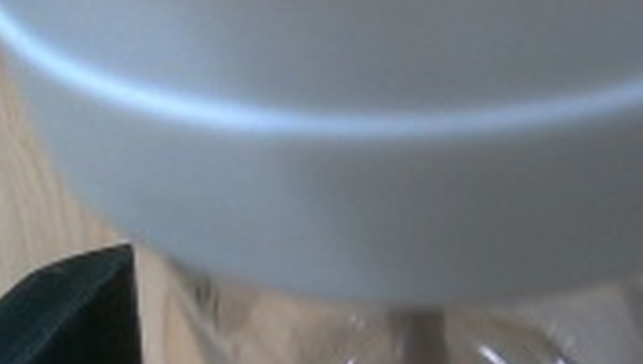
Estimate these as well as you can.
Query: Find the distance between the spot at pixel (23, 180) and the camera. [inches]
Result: Close to 8.4 in.
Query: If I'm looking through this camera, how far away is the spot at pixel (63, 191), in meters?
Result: It's about 0.208 m away.
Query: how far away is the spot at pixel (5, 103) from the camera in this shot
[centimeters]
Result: Close to 24.1 cm.
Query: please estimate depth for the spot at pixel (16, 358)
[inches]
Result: Close to 2.7 in.
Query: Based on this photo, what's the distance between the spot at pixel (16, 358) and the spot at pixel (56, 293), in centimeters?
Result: Best guess: 1.3 cm.
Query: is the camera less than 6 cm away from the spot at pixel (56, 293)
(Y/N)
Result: N
